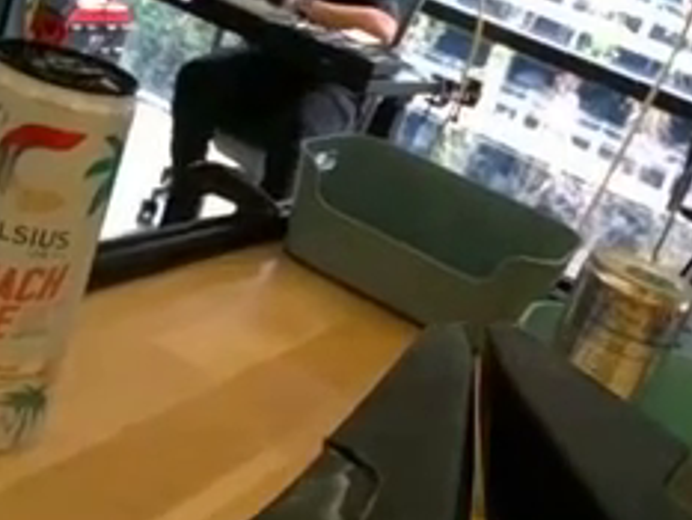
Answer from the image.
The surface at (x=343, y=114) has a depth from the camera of 2.69 m.
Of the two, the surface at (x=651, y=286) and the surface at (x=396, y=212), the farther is the surface at (x=396, y=212).
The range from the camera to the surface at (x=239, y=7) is 2.15 m.
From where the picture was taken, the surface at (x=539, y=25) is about 3.43 m away.
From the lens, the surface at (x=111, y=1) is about 3.76 m away.
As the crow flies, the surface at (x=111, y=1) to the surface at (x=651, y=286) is 3.65 m.
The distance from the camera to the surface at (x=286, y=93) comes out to 2.71 m.
